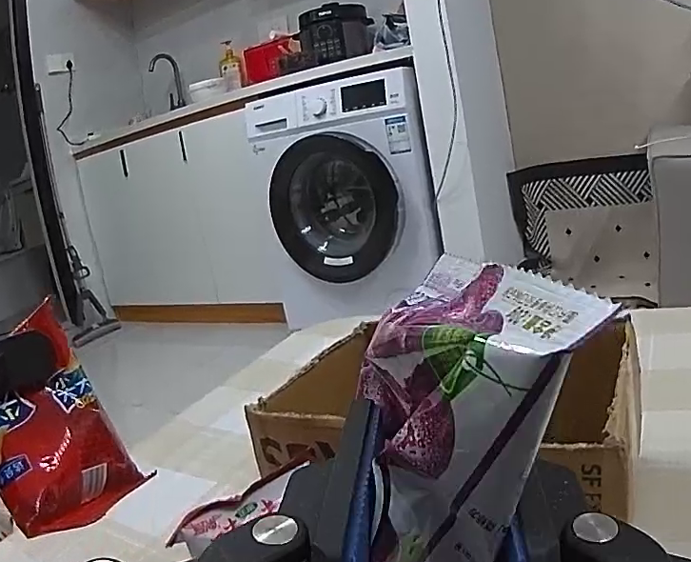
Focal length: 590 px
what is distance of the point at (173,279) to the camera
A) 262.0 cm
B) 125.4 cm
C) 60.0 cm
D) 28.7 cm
A
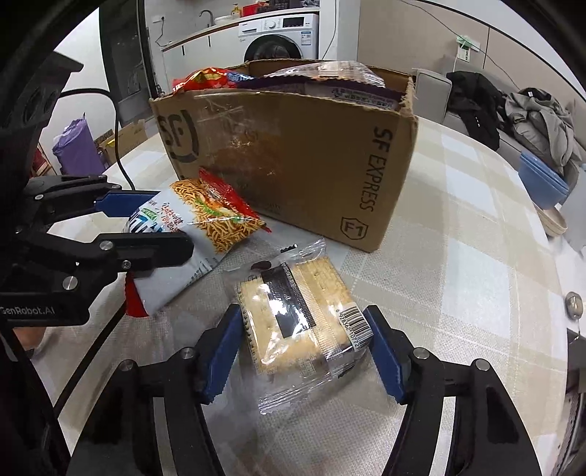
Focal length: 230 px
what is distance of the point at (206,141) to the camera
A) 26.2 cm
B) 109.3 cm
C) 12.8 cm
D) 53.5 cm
C
